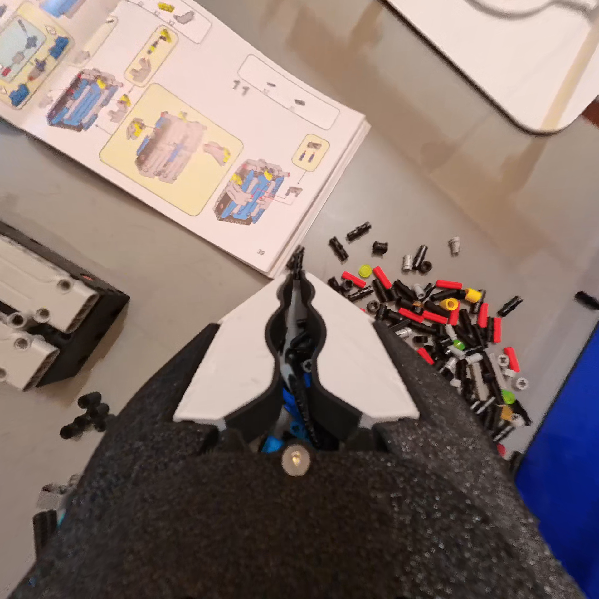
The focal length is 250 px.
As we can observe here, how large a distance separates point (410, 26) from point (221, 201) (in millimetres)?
188

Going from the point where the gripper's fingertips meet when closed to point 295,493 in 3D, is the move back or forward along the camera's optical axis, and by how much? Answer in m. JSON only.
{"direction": "back", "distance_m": 0.105}

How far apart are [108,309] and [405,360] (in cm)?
15.5

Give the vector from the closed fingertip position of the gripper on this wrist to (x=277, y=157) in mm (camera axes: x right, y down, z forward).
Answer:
(-14, -78, 11)

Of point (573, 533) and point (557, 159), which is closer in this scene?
point (573, 533)

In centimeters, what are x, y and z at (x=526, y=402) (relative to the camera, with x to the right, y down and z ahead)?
(14.6, 6.6, 16.1)

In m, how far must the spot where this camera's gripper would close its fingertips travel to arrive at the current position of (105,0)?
0.218

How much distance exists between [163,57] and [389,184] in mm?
163

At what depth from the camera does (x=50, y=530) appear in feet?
0.449

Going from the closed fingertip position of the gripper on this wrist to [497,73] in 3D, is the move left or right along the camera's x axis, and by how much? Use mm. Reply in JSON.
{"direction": "right", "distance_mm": 140}

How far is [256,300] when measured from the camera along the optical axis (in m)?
0.107

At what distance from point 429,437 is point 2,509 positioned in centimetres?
22.7

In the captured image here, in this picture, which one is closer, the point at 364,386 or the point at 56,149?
the point at 364,386

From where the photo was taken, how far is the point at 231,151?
16.1 cm

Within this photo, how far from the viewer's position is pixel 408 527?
0.140 ft

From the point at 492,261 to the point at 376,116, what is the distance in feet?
0.417

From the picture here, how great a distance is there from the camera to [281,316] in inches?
4.00

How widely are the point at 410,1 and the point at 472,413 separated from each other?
26.8 centimetres

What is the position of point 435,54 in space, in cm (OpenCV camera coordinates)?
(9.8, -17.6, 18.0)

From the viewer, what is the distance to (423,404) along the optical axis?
0.217 feet

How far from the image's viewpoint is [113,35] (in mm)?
155

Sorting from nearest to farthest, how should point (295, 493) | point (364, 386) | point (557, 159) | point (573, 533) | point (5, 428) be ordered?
point (295, 493) < point (364, 386) < point (573, 533) < point (5, 428) < point (557, 159)

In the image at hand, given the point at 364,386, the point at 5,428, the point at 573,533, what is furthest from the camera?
the point at 5,428

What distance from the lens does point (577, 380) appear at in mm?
157

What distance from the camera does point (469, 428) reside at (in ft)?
0.199

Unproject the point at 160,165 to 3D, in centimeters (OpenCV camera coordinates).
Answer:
(-8.6, -8.3, 15.5)
